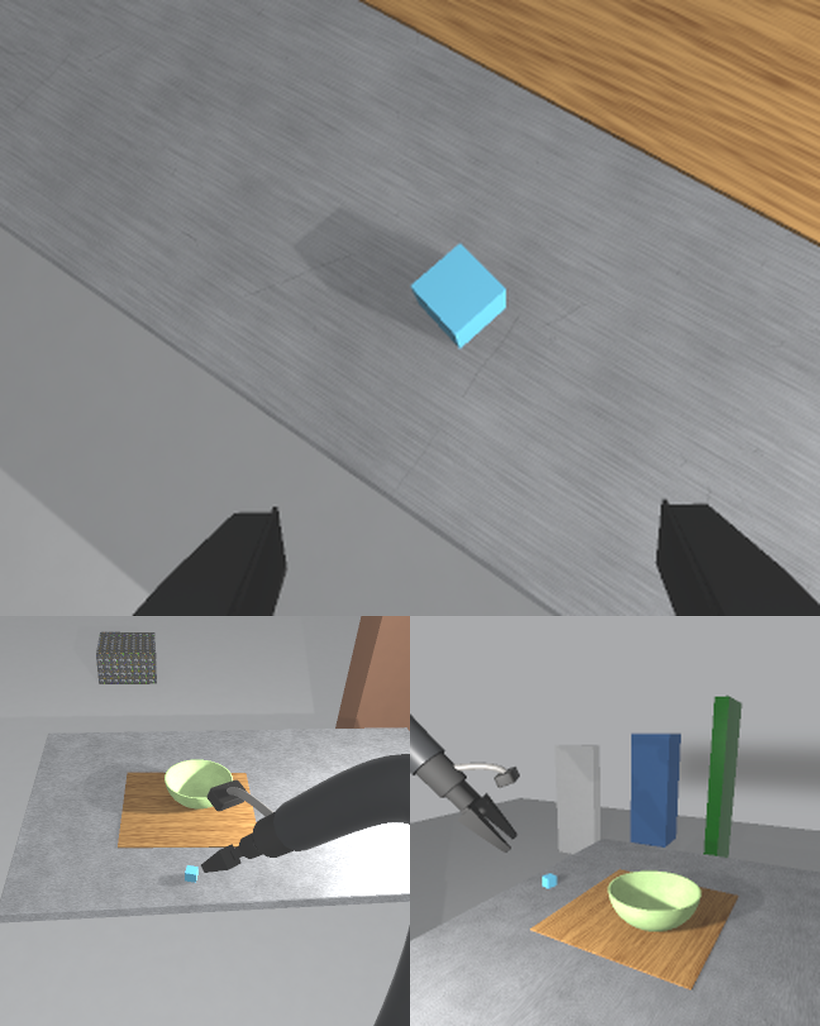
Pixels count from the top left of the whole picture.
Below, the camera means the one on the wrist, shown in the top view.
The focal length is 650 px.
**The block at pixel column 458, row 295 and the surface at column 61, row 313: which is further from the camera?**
That would be the surface at column 61, row 313.

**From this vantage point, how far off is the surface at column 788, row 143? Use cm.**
Estimated at 24.2 centimetres.

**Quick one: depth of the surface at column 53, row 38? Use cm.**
It's 31.2 centimetres away.

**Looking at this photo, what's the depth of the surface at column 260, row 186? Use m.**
The camera is 0.274 metres from the surface at column 260, row 186.

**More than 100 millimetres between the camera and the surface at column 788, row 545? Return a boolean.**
true

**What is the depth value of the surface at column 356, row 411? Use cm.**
It's about 24.2 centimetres away.

